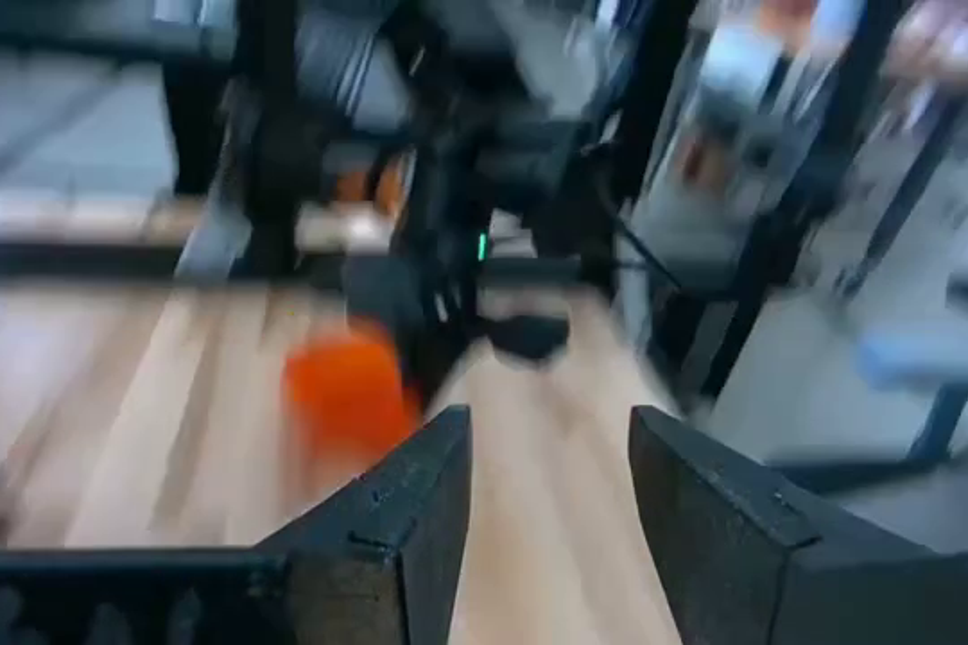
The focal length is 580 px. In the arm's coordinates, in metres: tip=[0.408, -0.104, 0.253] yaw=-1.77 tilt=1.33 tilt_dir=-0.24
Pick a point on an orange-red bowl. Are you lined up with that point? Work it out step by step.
Orange-red bowl: at (350, 387)
Going straight down, the gripper lands: below the image
Gap right in the image ≈ -0.093 m
Gap up in the image ≈ 0.273 m
Image right, in the arm's axes = (cos(yaw), sin(yaw)) = (cos(-1.77), sin(-1.77)) = (-0.198, -0.980)
Image up, in the arm's axes = (-sin(yaw), cos(yaw)) = (0.980, -0.198)
Move = gap right * image right + gap up * image up = -0.093 * (-0.198, -0.980) + 0.273 * (0.980, -0.198) = (0.286, 0.037) m
New position = tip + move = (0.408, -0.104) + (0.286, 0.037) = (0.694, -0.067) m
Length of the move = sqrt(0.286^2 + 0.037^2) = 0.288 m
Lined up (within 0.02 m)? 0.288 >= 0.02, so no
